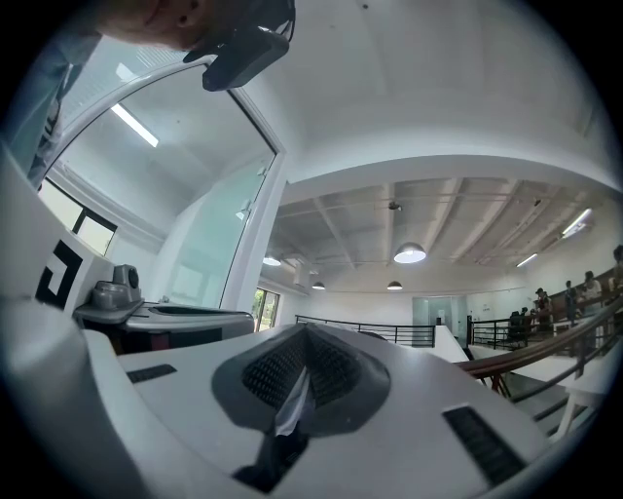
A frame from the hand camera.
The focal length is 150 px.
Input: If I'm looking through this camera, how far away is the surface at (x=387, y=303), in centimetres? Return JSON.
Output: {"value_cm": 560.3}
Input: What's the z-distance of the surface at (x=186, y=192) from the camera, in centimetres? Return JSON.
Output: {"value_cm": 270.9}
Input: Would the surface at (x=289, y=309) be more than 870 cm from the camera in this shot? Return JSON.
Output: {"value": false}
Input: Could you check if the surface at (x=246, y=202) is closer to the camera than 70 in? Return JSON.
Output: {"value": true}
